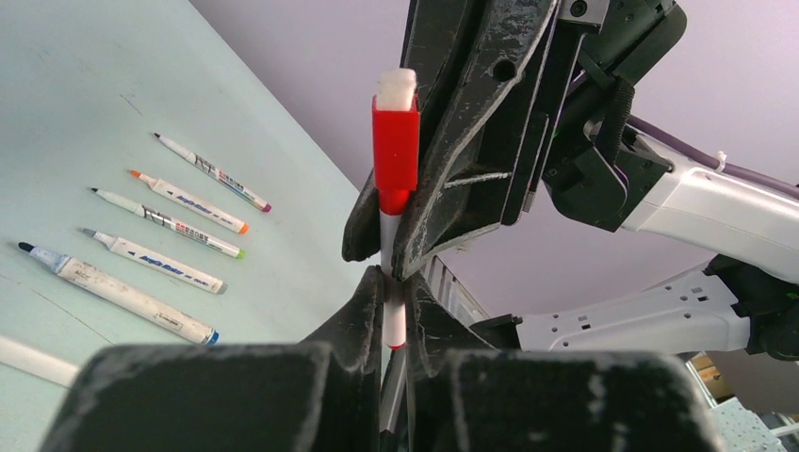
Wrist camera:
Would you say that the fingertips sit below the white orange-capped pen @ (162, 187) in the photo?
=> yes
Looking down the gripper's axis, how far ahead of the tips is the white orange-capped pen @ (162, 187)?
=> 0.175 metres
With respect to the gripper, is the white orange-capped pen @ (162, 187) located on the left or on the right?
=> left
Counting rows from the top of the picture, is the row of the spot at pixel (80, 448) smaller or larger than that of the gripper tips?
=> larger
